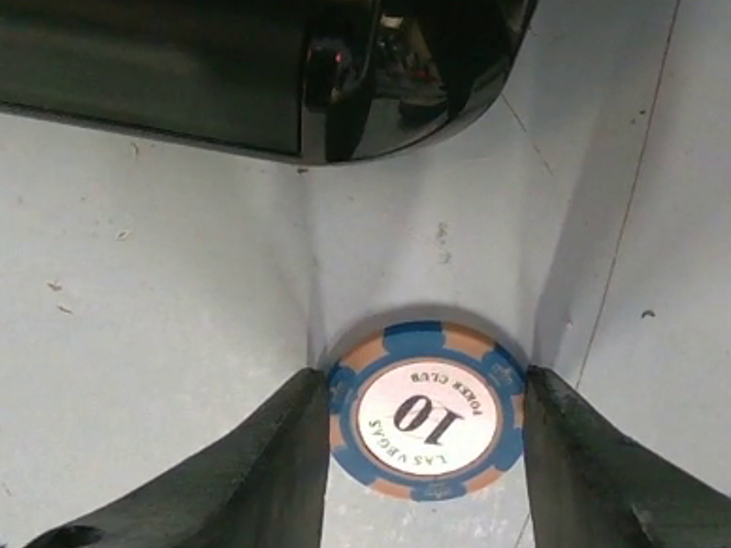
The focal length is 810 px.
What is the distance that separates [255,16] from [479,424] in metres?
0.085

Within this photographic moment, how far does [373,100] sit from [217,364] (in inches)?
2.70

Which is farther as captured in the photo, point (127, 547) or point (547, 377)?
point (547, 377)

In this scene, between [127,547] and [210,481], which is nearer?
[127,547]

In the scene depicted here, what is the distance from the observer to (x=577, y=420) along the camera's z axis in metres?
0.111

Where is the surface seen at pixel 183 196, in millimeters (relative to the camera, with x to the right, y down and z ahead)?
(-30, -13, 138)

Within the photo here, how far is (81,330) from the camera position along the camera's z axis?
15.1 cm

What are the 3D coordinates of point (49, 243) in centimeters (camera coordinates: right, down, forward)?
(-5.4, -0.5, 14.3)

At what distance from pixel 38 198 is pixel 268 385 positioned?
2.02 inches

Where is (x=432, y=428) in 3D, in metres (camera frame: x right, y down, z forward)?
(0.013, 0.029, 0.151)

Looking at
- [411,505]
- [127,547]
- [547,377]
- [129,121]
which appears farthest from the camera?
[411,505]

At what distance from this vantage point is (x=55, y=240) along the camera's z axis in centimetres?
14.3

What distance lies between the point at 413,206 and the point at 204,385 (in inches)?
2.10

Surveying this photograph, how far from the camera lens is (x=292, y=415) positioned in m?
0.116

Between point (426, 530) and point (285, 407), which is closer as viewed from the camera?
point (285, 407)

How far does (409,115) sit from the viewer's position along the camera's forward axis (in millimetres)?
105

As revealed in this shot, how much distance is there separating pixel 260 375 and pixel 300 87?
0.215 feet

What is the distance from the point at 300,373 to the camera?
140mm

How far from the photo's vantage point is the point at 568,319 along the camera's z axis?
14.3 centimetres

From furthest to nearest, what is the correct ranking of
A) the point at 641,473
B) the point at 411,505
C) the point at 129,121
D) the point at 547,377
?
the point at 411,505 → the point at 547,377 → the point at 129,121 → the point at 641,473

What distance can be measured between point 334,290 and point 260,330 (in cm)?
1.6

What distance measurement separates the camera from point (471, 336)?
0.469ft

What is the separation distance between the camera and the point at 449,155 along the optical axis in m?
0.131
